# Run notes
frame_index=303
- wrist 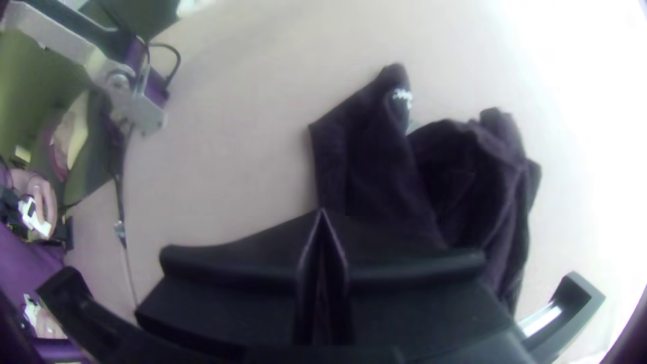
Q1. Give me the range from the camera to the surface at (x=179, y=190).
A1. 23.7 centimetres

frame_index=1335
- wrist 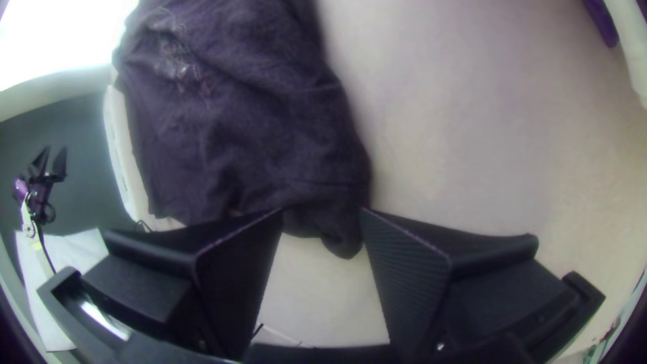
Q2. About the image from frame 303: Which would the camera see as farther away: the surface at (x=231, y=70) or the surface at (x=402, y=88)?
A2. the surface at (x=231, y=70)

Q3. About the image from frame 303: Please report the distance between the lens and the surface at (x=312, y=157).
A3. 22.4 centimetres

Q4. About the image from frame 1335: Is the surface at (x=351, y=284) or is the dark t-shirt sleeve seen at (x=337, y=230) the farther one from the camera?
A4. the surface at (x=351, y=284)

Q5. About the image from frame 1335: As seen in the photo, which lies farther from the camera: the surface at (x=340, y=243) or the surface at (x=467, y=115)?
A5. the surface at (x=340, y=243)

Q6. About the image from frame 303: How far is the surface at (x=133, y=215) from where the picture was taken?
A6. 23.6 centimetres

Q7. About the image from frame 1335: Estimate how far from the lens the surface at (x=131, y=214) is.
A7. 74.7 centimetres

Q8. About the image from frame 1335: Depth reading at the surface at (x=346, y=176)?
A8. 13.2 centimetres

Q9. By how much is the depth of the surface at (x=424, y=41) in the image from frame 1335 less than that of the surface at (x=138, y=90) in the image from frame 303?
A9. 12.9 centimetres

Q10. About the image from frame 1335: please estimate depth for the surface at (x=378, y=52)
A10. 12.3 centimetres

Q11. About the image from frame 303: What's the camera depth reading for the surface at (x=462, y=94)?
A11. 22.5 centimetres

